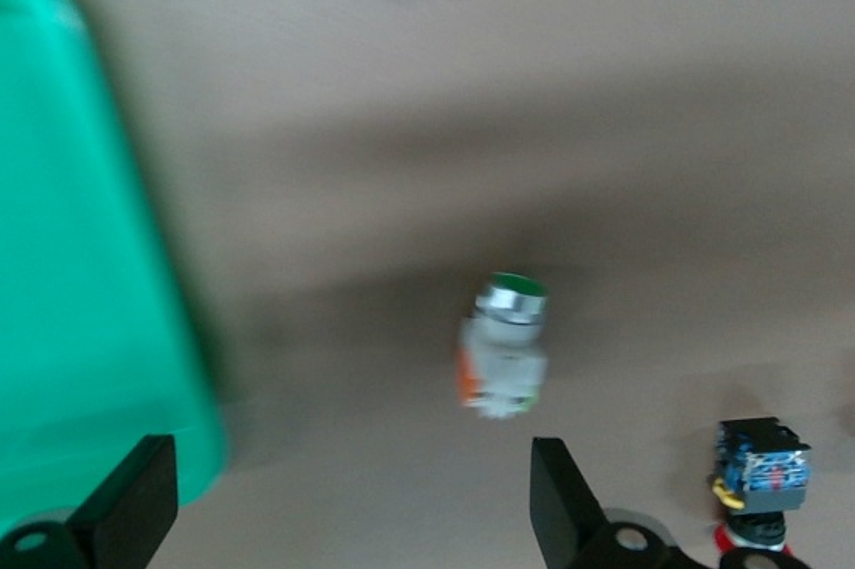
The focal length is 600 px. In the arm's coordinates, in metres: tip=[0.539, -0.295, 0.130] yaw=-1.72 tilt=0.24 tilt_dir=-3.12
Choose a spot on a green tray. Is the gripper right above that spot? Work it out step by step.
Green tray: at (0, 249)
Spot straight below the gripper: (360, 258)
Error right in the image ~ -0.169 m
Error up in the image ~ 0.013 m
Image right, in the arm's axes = (cos(yaw), sin(yaw)) = (cos(-1.72), sin(-1.72)) = (-0.149, -0.989)
Image up, in the arm's axes = (-sin(yaw), cos(yaw)) = (0.989, -0.149)
Move = error right * image right + error up * image up = -0.169 * (-0.149, -0.989) + 0.013 * (0.989, -0.149) = (0.038, 0.165) m
New position = tip + move = (0.539, -0.295) + (0.038, 0.165) = (0.577, -0.130) m
Length of the move = sqrt(0.038**2 + 0.165**2) = 0.169 m
Lined up (within 0.02 m)? 0.169 >= 0.02, so no
